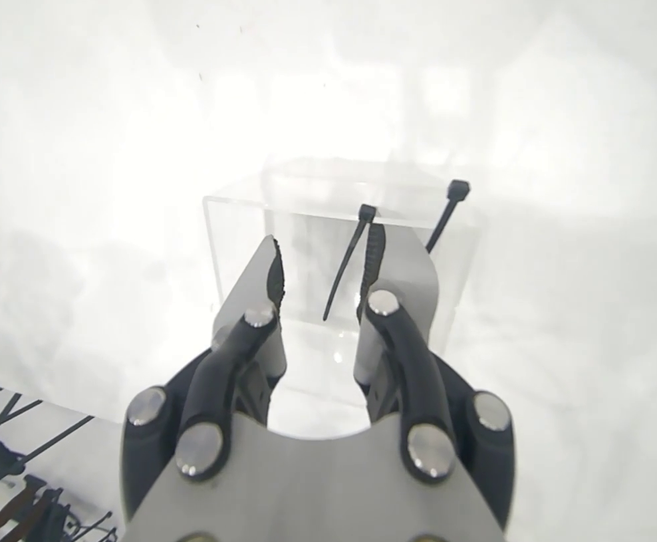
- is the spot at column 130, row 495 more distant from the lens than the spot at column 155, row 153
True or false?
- false
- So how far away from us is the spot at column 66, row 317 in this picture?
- I'd estimate 254 mm.
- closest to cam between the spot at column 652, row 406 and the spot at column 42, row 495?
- The nearer one is the spot at column 652, row 406.
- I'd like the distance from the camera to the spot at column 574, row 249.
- Roughly 118 mm.
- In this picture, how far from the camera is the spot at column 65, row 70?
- Depth: 134 mm.
